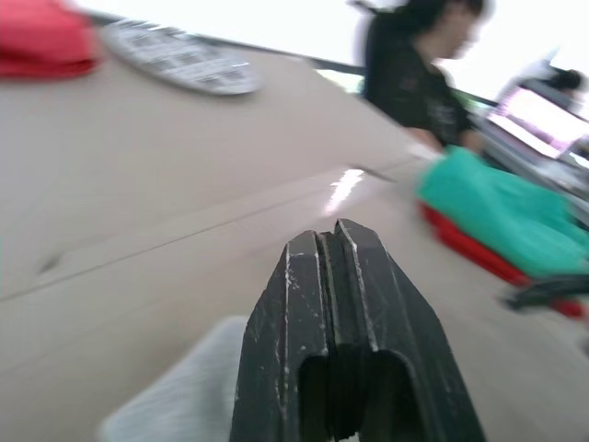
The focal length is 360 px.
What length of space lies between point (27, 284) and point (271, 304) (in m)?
0.218

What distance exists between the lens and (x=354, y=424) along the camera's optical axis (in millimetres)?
63

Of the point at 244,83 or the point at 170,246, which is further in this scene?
the point at 244,83

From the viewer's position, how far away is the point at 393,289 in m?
0.065

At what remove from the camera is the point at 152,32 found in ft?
1.839

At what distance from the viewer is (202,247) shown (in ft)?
0.958

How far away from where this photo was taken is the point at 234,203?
0.355 m

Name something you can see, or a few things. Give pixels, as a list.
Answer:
- socks [185, 396]
- person [419, 70]
- counter [185, 203]

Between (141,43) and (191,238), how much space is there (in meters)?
0.377

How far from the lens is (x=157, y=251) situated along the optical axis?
271 millimetres

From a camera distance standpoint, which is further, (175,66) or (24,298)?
(175,66)

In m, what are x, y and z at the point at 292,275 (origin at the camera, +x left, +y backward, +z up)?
(0.000, -0.069, -0.011)

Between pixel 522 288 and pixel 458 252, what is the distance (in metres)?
0.229

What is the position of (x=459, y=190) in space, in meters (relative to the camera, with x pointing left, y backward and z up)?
(-0.205, -0.450, 0.036)

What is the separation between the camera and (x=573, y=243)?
1.529 feet

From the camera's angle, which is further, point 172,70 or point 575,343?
point 172,70

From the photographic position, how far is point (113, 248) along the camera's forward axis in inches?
10.24

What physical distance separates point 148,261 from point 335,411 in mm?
229
